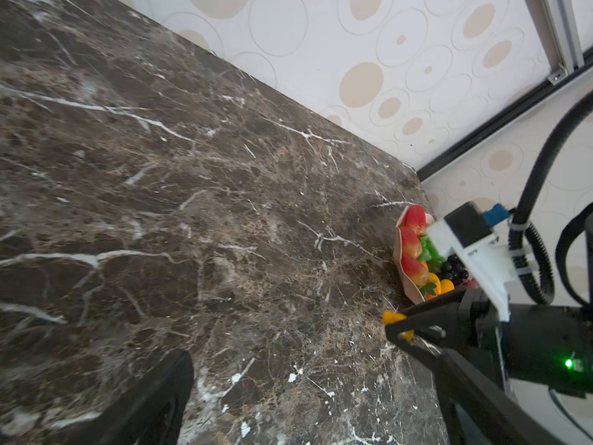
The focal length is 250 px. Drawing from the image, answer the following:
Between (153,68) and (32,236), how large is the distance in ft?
0.839

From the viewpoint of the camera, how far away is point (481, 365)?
0.592ft

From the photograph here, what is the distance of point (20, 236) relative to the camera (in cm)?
20.6

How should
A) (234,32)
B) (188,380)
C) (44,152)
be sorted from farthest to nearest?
(234,32) > (44,152) > (188,380)

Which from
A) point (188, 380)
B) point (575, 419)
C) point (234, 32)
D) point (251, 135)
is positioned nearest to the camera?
point (188, 380)

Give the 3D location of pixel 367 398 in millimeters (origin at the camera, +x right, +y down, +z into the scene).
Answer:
(92, 211, 315)

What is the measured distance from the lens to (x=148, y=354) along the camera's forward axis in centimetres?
21.5

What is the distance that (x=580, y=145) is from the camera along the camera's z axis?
1.833 feet

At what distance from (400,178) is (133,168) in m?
0.654

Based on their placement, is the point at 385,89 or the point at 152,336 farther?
the point at 385,89

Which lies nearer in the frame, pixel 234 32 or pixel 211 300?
pixel 211 300

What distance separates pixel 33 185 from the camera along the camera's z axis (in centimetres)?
22.5

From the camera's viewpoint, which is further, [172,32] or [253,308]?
[172,32]

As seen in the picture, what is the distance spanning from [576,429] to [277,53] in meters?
0.985

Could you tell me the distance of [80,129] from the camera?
0.875 feet

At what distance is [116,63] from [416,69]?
22.32 inches

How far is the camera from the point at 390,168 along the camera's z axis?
70.4 centimetres

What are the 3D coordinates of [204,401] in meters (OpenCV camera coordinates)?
(-0.078, 0.144, 0.221)

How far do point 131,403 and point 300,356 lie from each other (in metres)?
0.245

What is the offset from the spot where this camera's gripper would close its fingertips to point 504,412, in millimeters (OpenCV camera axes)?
(48, -5, -34)

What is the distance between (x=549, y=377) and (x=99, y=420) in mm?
262

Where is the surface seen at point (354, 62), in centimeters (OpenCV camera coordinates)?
(12.6, -31.7, 52.1)

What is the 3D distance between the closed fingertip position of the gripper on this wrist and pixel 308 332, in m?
0.229

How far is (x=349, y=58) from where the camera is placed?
0.512 metres

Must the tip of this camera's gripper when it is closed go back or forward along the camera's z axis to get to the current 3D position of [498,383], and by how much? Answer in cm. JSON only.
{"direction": "forward", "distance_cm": 7.8}

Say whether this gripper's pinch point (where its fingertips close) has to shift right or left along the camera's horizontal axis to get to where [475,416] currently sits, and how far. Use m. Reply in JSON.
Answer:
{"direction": "right", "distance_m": 0.046}

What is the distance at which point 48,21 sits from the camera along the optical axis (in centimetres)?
30.0
